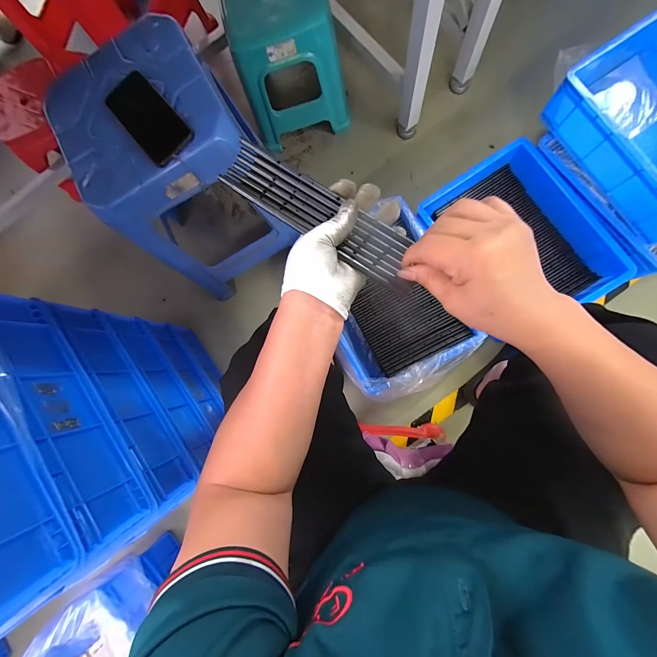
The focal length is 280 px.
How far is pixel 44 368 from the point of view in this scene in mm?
405

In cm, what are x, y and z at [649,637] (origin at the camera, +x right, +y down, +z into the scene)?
(16.7, 16.0, 14.7)

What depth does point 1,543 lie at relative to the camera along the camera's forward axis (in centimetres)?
27.1

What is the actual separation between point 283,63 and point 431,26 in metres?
0.33

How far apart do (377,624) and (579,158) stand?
3.083 feet

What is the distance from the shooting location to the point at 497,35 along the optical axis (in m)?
0.74

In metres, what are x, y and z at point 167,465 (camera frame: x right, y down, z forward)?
(-0.275, 0.232, 0.483)

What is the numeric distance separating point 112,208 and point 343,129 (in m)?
0.70

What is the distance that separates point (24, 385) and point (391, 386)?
2.017ft

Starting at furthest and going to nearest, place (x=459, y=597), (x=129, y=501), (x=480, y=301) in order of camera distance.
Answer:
(x=129, y=501)
(x=480, y=301)
(x=459, y=597)

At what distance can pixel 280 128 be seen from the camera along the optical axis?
2.683 ft

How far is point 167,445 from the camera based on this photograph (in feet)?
1.66

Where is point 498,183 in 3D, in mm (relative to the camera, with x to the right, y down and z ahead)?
(459, -393, 768)

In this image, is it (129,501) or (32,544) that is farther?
(129,501)

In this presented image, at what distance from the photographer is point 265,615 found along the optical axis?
17.3 centimetres

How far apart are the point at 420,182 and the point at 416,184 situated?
0.49 inches

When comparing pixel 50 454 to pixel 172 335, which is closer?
pixel 50 454

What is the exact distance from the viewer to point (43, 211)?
861 millimetres

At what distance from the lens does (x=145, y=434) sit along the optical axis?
483mm

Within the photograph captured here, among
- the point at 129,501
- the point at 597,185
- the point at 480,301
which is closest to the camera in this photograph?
the point at 480,301

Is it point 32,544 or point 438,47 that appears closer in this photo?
point 32,544

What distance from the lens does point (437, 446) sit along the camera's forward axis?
0.55 metres

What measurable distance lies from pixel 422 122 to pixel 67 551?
1138mm
